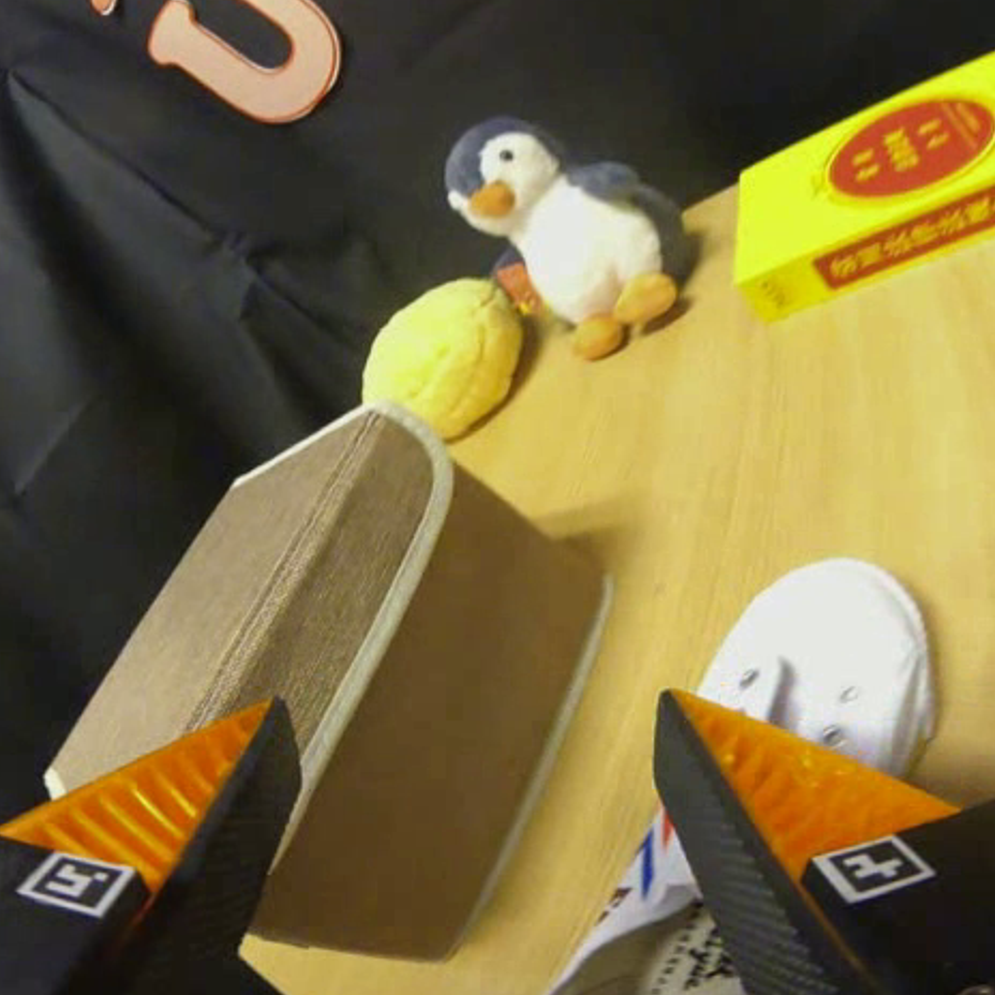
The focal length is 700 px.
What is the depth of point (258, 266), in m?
1.110
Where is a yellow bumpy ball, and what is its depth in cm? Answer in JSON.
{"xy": [447, 359], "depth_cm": 59.8}
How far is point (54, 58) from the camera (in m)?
0.899
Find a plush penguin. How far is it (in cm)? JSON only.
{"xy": [577, 232], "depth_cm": 51.5}
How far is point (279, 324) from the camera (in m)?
1.137
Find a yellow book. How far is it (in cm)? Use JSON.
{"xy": [916, 172], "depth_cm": 33.4}
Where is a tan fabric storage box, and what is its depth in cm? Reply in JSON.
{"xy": [447, 736], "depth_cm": 25.9}
